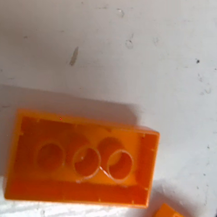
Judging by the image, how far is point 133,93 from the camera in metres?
0.15

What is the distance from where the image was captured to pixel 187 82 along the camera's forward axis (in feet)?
0.54

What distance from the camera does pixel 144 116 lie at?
156mm

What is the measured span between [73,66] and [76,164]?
0.130 ft

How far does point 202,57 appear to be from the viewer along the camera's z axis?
6.48 inches

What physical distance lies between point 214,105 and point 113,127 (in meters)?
0.07

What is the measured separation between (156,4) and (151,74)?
32mm

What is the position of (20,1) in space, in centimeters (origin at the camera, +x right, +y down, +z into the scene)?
(-3.7, -4.2, 12.0)

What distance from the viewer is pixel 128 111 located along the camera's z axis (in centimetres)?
15.2

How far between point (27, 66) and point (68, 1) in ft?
0.11

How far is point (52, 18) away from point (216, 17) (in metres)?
0.09

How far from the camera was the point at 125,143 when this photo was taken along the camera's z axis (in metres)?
0.14

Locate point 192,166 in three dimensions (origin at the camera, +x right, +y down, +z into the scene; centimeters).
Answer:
(4.2, 2.6, 17.3)

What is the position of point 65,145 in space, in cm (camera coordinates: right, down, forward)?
(-1.9, 1.3, 13.1)

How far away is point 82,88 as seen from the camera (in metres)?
0.14

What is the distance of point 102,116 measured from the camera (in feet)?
0.48

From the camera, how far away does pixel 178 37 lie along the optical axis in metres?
0.16

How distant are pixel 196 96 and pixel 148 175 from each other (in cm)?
4.8
